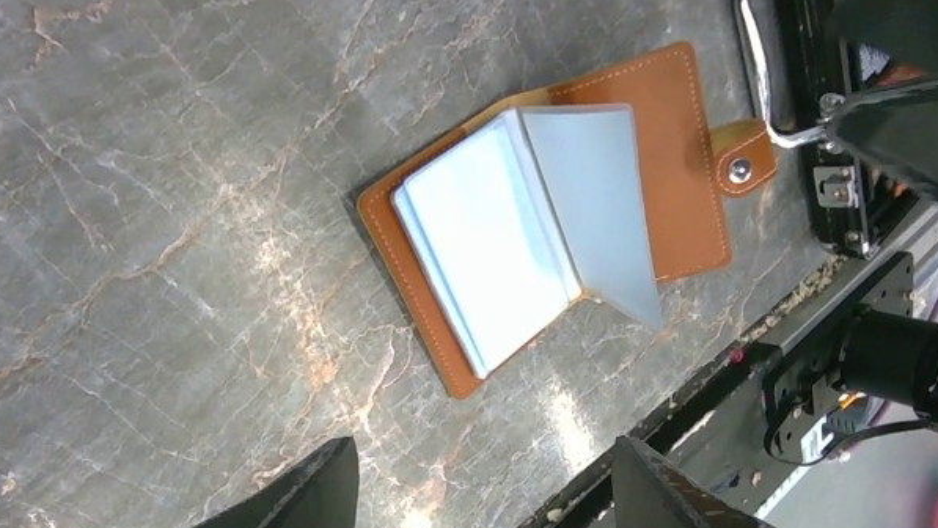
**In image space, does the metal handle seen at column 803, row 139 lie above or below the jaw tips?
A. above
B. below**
A

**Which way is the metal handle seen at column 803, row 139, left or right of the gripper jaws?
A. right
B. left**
A

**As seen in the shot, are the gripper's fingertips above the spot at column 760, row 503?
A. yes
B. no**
A

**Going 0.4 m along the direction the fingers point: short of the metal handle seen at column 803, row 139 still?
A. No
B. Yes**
A

